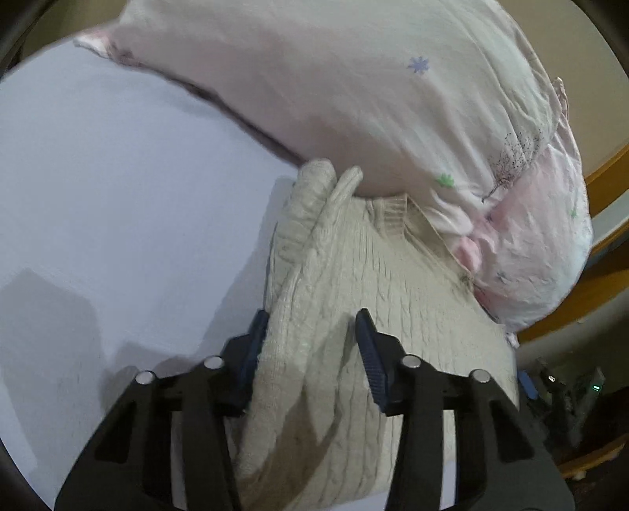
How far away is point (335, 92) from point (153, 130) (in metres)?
0.179

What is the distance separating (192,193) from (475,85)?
33.0cm

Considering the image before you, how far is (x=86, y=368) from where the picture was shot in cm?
9.6

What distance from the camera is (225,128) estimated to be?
0.241 metres

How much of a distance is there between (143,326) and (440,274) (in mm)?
311

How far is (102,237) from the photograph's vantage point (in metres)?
0.130

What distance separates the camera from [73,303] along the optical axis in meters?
0.105

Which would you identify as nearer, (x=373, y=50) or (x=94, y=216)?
(x=94, y=216)

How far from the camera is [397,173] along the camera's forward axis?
291 mm

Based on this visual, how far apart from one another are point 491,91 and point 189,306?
0.390 m

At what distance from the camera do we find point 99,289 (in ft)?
0.388

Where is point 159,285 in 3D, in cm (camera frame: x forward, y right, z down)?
(14.1, -8.6, 1.2)

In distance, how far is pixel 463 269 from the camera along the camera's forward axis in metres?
0.348

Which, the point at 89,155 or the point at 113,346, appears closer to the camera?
the point at 113,346

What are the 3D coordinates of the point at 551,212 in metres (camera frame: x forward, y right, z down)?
(0.306, 0.361, -0.079)

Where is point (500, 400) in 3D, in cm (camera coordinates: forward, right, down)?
(5.8, 5.2, 3.8)

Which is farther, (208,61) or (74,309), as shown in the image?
(208,61)

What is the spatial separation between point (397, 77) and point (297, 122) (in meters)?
0.119

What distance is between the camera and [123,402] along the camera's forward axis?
0.059 metres

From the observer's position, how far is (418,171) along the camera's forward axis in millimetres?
289

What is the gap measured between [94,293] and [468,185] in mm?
377

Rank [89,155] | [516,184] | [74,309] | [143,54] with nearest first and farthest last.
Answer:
[74,309], [89,155], [143,54], [516,184]

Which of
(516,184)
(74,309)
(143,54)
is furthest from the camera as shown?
(516,184)
